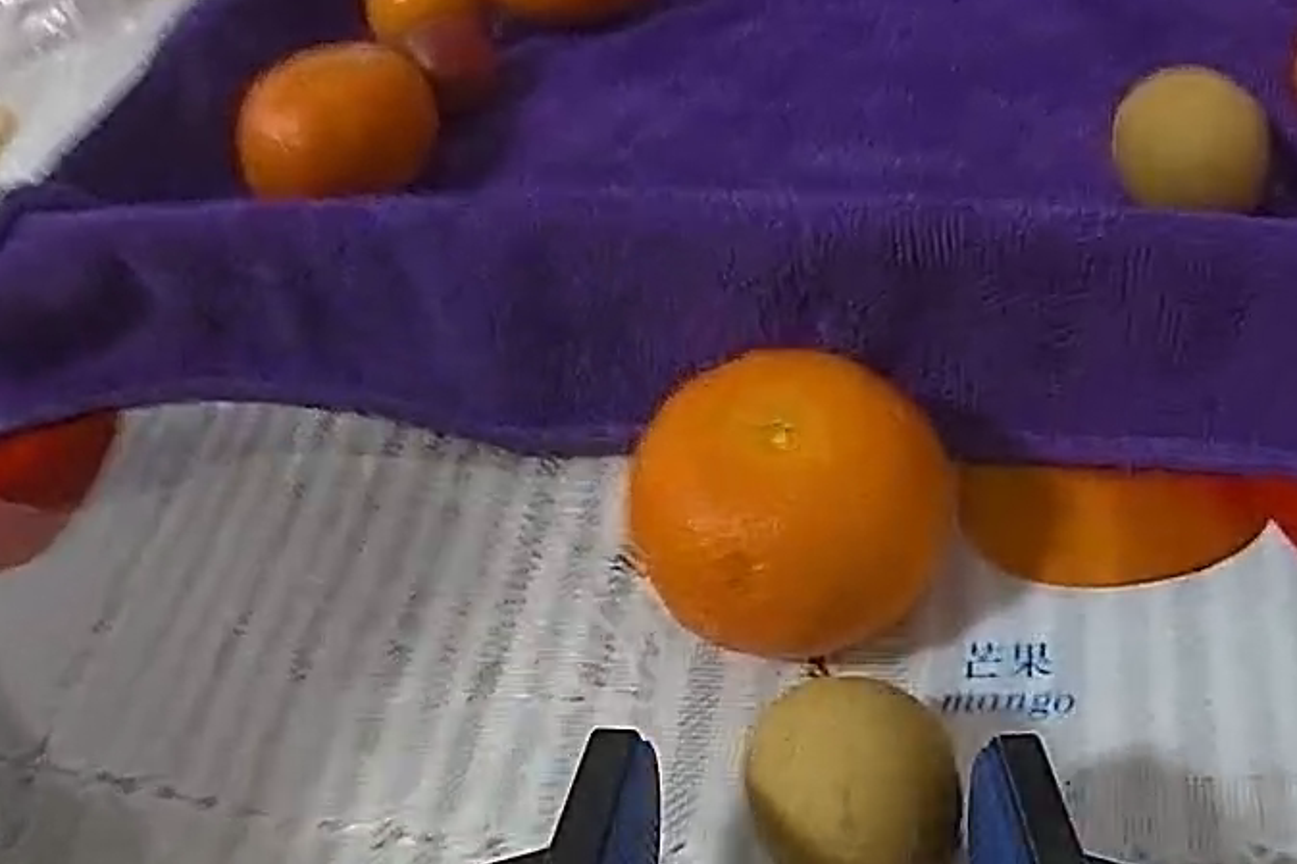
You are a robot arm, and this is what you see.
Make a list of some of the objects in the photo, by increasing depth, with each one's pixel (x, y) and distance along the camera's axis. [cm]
- orange fruit: [782, 503]; 13.8 cm
- orange fruit: [1072, 528]; 16.1 cm
- round beige fruit: [1186, 137]; 17.6 cm
- orange fruit: [353, 118]; 21.5 cm

